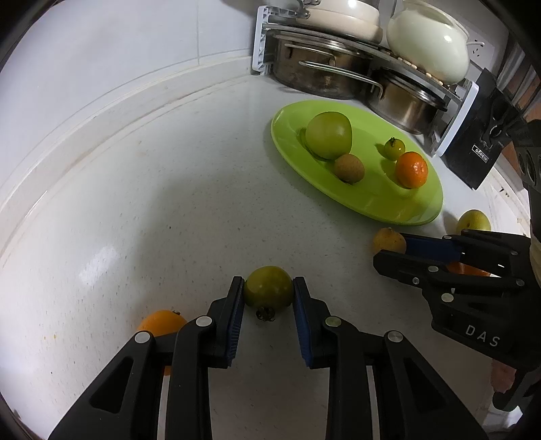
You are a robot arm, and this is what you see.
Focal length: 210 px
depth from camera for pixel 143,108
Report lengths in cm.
22.9 centimeters
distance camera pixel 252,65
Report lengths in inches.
13.4 inches
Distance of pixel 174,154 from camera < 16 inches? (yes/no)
yes
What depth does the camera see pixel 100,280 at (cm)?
11.7 centimeters
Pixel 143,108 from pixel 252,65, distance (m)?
0.253 meters
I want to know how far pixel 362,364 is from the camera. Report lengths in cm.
5.1 centimeters
